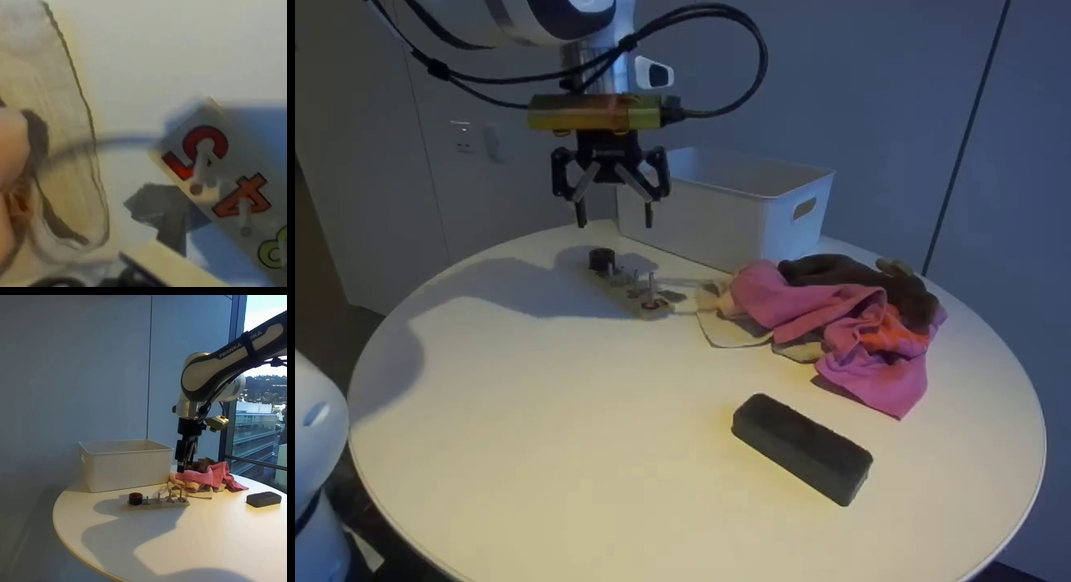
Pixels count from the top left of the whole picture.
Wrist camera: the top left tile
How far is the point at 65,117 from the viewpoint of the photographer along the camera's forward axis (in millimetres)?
308

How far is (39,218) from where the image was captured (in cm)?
31.8

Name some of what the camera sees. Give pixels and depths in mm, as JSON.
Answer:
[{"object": "numbered wooden board", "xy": [282, 214], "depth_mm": 295}]

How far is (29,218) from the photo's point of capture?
324 mm

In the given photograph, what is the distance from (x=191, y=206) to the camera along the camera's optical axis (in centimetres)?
31.0

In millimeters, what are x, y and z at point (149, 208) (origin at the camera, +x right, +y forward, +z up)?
(4, 320, -44)

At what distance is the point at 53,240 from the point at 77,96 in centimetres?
9.5

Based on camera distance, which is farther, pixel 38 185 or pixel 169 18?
pixel 38 185

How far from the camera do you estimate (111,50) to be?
29.1 centimetres

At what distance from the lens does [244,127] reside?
289 mm

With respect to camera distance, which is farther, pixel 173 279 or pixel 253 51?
pixel 253 51

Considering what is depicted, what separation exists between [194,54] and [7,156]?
0.124m

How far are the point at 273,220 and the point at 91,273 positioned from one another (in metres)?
0.142

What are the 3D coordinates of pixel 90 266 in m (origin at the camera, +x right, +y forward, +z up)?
(-0.038, 0.349, -0.090)

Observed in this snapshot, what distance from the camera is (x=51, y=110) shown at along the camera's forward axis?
1.010ft

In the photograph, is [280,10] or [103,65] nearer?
[280,10]

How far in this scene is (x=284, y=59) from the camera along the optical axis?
27.0 centimetres
